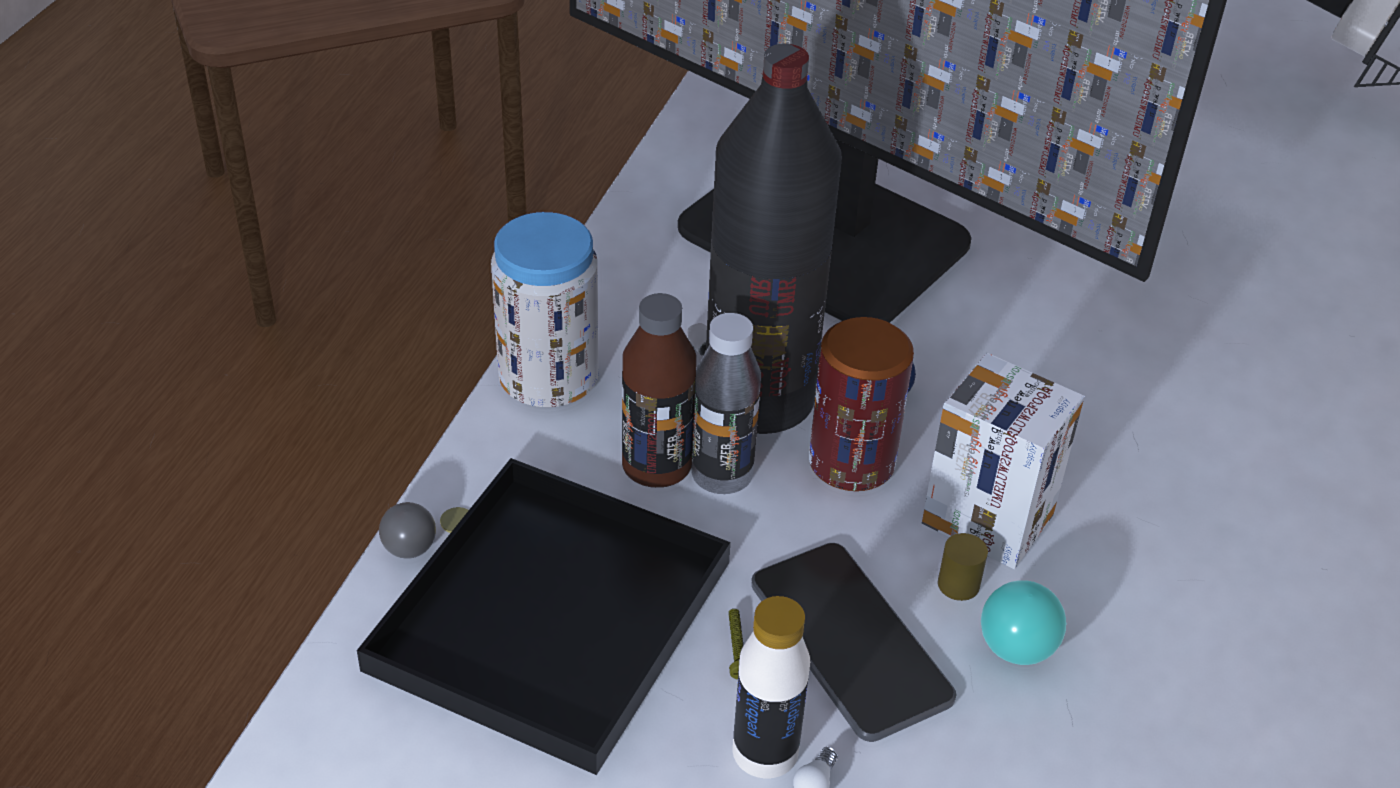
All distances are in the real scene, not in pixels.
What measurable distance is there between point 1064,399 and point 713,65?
0.471 meters

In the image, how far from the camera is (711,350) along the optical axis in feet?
3.896

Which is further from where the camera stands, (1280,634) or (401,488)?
(401,488)

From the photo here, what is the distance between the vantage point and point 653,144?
158.2 cm

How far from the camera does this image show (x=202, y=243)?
255.5 cm

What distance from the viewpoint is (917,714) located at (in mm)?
1113

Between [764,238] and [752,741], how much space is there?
0.346 m

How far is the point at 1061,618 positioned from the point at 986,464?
0.117 m

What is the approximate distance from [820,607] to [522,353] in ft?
0.984

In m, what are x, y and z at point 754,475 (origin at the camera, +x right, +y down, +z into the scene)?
(0.041, 0.061, 1.277)

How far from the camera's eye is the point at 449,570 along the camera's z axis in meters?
1.195

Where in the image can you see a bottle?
[771, 690]

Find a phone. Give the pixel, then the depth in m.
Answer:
[858,643], 1.154 m

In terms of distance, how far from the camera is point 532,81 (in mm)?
2903

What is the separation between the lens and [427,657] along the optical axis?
1140 millimetres

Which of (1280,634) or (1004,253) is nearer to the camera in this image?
(1280,634)

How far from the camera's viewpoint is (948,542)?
118.4 cm

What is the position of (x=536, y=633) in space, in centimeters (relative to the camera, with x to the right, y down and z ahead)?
(-11.2, 16.3, 115.7)

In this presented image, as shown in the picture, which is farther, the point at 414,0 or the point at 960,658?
the point at 414,0
